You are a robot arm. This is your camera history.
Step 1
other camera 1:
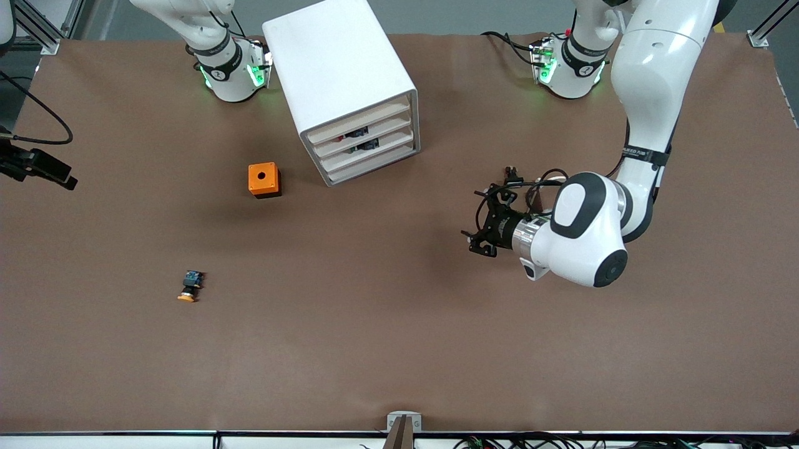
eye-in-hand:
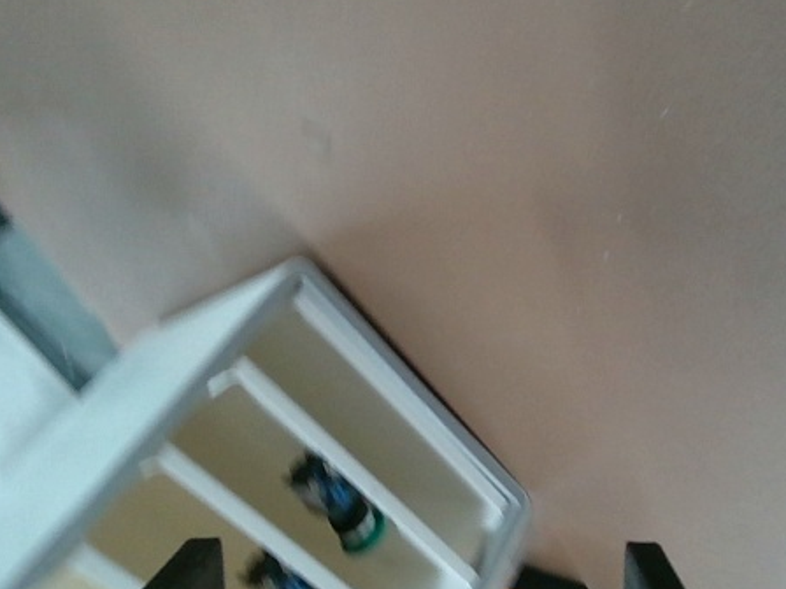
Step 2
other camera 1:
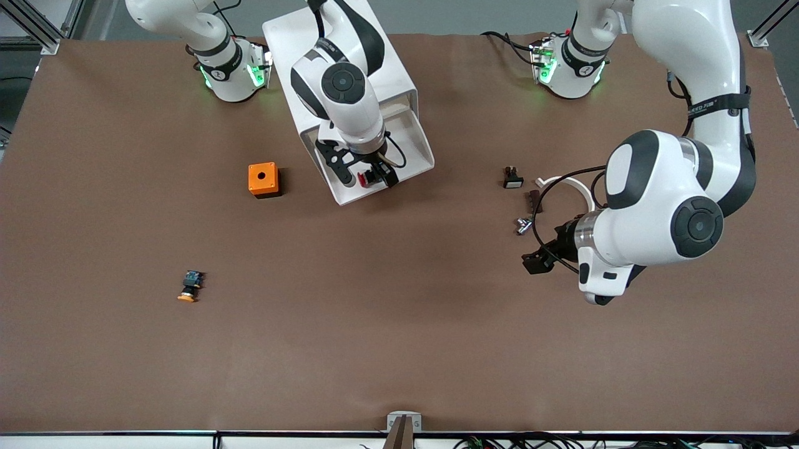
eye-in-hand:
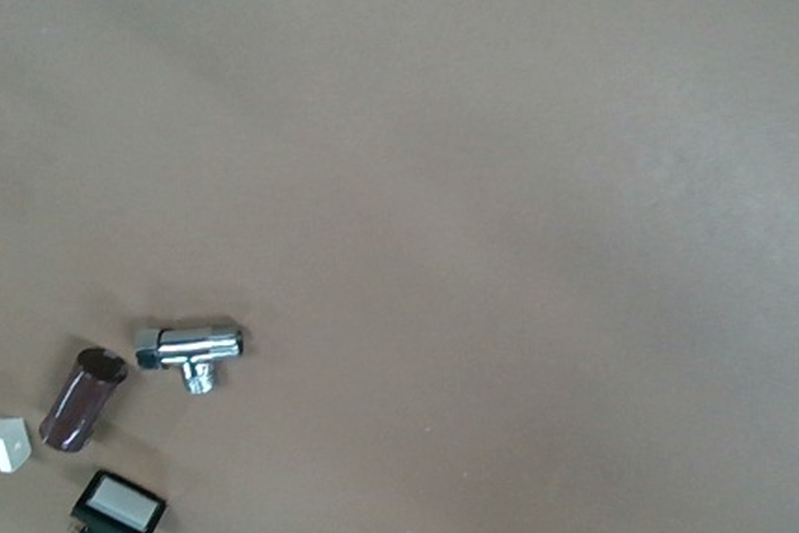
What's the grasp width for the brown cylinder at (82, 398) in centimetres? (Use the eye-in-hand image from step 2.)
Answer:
It measures about 2.5 centimeters.
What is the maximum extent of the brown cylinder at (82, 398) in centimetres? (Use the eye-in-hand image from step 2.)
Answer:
Around 6.7 centimeters, longest side.
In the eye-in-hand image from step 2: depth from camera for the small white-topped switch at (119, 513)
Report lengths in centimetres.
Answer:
The small white-topped switch at (119, 513) sits about 45.1 centimeters away.
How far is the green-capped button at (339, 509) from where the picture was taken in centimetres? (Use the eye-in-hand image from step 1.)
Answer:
That's 47.7 centimeters.
